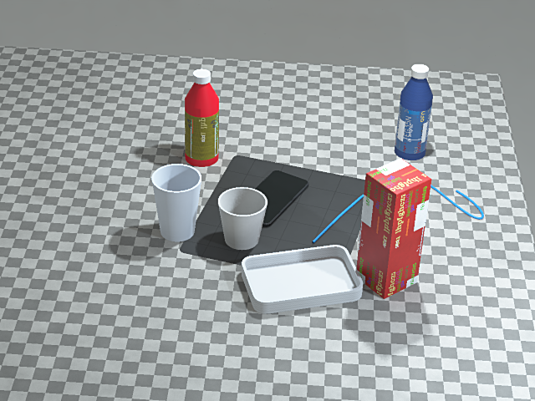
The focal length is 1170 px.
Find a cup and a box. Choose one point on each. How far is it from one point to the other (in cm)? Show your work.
Cup: at (242, 216), depth ≈ 187.4 cm
Box: at (392, 227), depth ≈ 175.6 cm
Gap in the image plane ≈ 22.8 cm
Depth gap = 187.4 - 175.6 = 11.8 cm
Straight-line distance = sqrt(gap in the image plane^2 + depth gap^2) = sqrt(22.8^2 + 11.8^2) = 25.7 cm
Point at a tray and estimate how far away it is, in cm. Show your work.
Pixel: (301, 279)
Edges: (246, 286), (357, 270)
Span in the image = sqrt((357 - 246)^2 + (286 - 270)^2) = 112 px
True span ≈ 18.1 cm
Depth = focal length * true span / span in the image = 1170 * 18.1 / 112 = 189.1 cm
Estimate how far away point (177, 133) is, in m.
2.209
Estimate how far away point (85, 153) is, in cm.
214.4
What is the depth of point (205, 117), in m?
2.059
